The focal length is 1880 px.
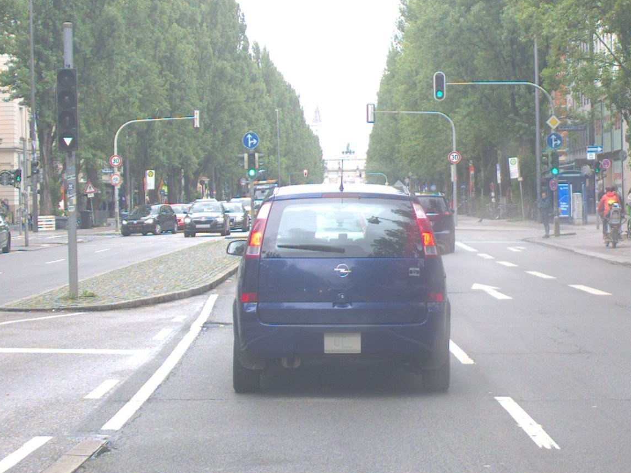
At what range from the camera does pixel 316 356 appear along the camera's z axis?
13.7m

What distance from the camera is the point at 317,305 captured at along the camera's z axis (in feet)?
44.8

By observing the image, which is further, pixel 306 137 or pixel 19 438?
pixel 306 137

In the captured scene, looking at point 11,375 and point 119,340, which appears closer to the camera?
point 11,375

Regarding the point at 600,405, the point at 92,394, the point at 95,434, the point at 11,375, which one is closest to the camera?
the point at 95,434

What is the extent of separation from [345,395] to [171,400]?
1293 millimetres

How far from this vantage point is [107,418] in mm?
12908

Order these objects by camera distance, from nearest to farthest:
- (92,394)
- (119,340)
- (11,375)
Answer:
(92,394) < (11,375) < (119,340)

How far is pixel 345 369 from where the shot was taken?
14.0m

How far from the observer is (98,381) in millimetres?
15741

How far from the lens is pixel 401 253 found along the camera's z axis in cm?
1408

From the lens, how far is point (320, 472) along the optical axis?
34.1 ft

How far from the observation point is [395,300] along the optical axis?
13.7 m

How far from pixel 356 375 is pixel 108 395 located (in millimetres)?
2020

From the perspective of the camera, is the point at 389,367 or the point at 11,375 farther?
the point at 11,375

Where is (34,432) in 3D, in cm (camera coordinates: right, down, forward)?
(-180, 124, 1215)

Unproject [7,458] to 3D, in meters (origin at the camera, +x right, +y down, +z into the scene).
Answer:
(-1.77, 1.27, 10.89)

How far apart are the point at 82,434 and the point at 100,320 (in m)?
10.6

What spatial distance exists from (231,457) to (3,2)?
6473 centimetres

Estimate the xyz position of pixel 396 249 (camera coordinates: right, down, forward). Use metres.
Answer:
(0.59, 0.09, 13.68)

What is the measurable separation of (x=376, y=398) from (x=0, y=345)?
6.17 metres

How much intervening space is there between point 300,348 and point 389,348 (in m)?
0.64

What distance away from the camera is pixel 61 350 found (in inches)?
720
